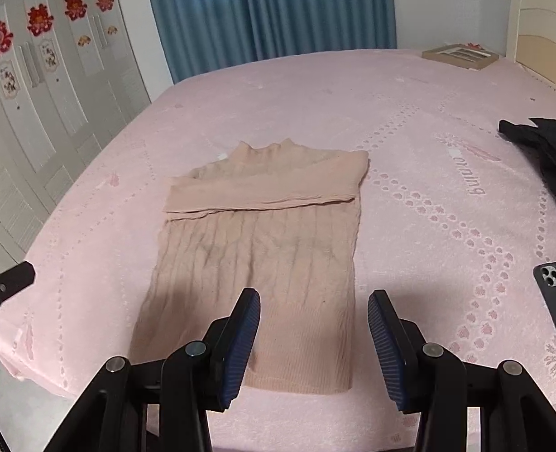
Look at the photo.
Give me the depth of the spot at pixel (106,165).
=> roughly 34.1 inches
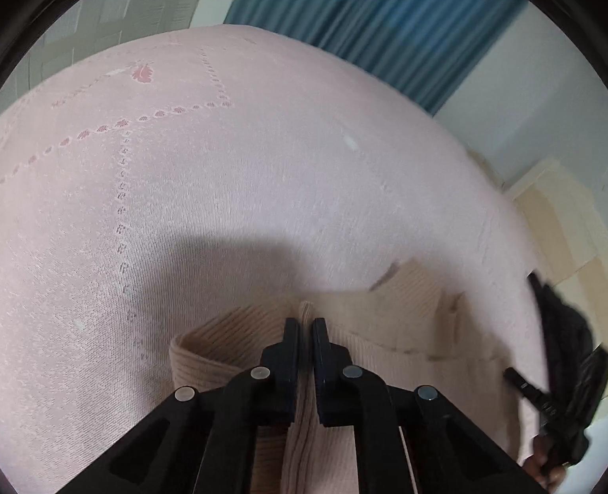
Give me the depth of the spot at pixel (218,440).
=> roughly 1.7 inches
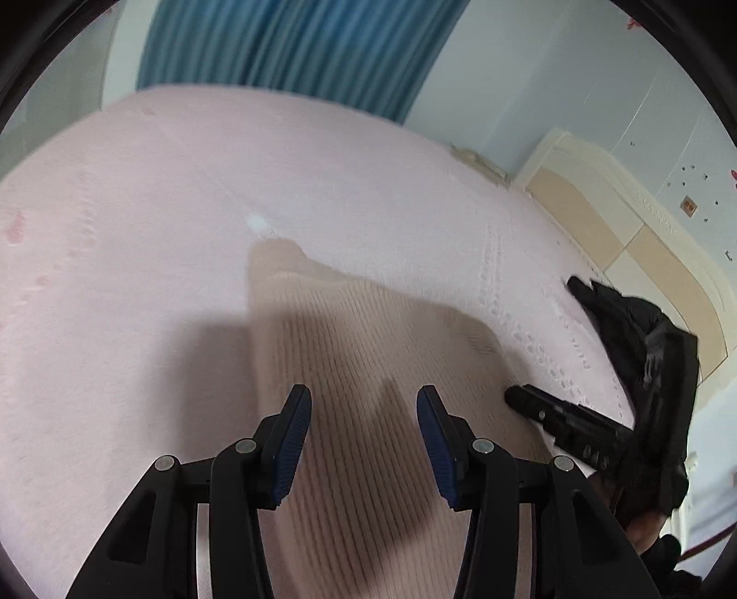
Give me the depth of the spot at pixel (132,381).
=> roughly 5.6 inches
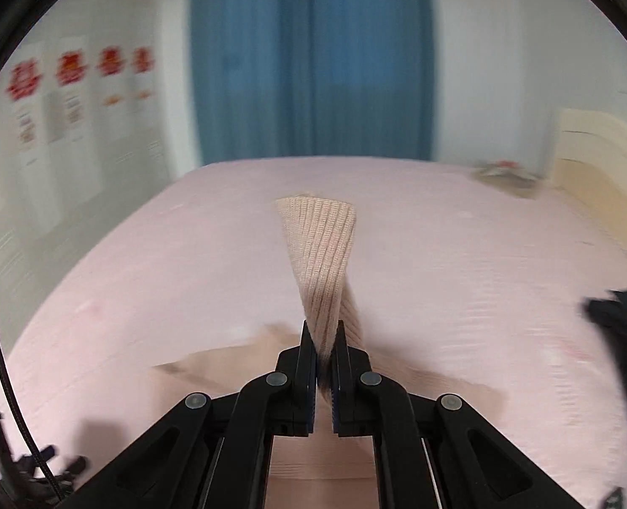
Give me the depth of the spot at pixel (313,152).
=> roughly 72.7 inches
